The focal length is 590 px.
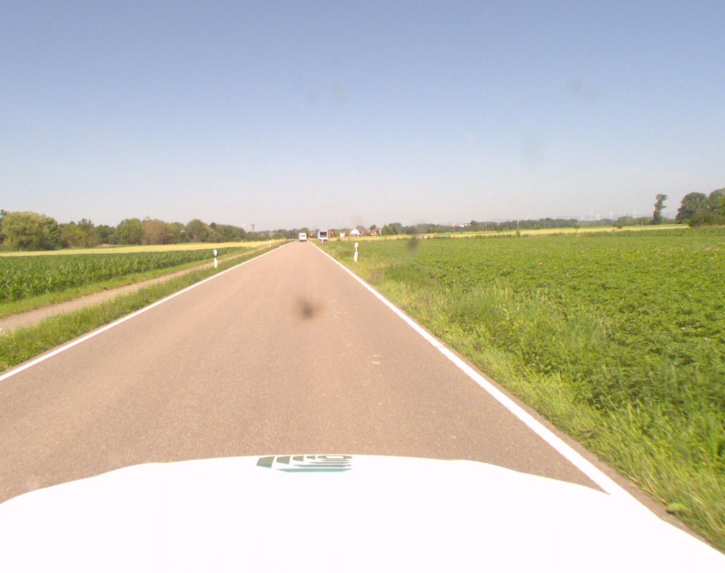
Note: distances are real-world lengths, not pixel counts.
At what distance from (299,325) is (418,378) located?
3726 millimetres

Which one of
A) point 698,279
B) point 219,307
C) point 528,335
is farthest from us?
point 698,279

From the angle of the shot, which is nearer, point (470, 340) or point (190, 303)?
point (470, 340)

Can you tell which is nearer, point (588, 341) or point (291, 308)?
point (588, 341)

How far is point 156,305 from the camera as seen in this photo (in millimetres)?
13765

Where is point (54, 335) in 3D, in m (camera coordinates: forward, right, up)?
(9.19, -5.05, -0.79)

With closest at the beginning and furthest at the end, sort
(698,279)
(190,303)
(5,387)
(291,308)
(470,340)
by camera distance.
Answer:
1. (5,387)
2. (470,340)
3. (291,308)
4. (190,303)
5. (698,279)

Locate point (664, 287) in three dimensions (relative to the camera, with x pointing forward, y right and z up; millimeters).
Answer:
(13668, 6436, 29)

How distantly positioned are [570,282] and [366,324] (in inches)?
289

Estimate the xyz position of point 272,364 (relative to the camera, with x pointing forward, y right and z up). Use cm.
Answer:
(689, -109, -89)

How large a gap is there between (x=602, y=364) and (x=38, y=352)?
24.3 feet

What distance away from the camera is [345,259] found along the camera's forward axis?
31846 millimetres

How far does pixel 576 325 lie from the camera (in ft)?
27.6

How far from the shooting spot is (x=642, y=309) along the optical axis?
432 inches

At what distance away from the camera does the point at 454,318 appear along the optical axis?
941 centimetres

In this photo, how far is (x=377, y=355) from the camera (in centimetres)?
746

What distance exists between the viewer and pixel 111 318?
11591 mm

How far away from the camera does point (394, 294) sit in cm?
1403

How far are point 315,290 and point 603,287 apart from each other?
23.4 feet

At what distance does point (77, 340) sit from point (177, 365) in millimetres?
3249

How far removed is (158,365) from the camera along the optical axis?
7003mm

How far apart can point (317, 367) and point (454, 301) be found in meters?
5.05
